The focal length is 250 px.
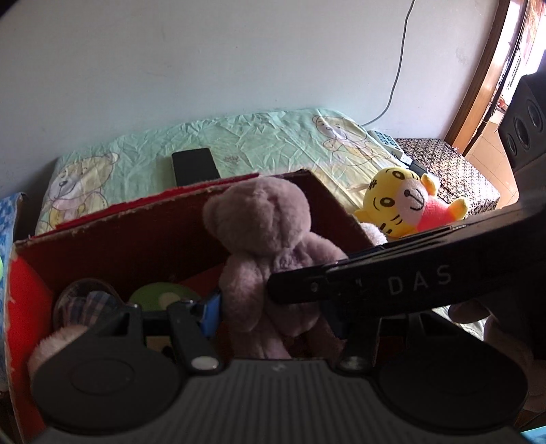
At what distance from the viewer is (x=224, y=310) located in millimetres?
120

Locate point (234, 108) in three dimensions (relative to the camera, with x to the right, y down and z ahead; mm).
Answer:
(-113, -285, 555)

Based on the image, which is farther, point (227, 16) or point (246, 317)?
point (227, 16)

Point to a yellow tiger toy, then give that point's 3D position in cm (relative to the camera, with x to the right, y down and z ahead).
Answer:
(406, 208), at (17.7, -2.8, 33.2)

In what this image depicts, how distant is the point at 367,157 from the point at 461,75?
94.1 cm

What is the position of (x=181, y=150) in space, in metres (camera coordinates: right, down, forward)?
(-0.188, -0.144, 0.435)

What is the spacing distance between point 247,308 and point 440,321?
8.7cm

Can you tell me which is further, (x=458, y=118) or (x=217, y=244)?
(x=458, y=118)

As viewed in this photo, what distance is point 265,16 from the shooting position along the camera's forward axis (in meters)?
0.404

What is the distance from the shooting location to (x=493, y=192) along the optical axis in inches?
35.23

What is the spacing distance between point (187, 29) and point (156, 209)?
1.396ft

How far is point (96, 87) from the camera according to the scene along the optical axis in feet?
1.128

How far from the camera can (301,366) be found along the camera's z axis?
6.0 cm

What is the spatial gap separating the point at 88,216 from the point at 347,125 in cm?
62.5

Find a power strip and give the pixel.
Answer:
[386, 140]

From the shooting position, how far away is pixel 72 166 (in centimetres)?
36.1

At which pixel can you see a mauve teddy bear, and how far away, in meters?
[269, 252], 0.135 meters

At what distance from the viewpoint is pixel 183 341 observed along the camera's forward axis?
70 mm

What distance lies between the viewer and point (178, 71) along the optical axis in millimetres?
422

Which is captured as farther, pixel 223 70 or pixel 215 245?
pixel 223 70
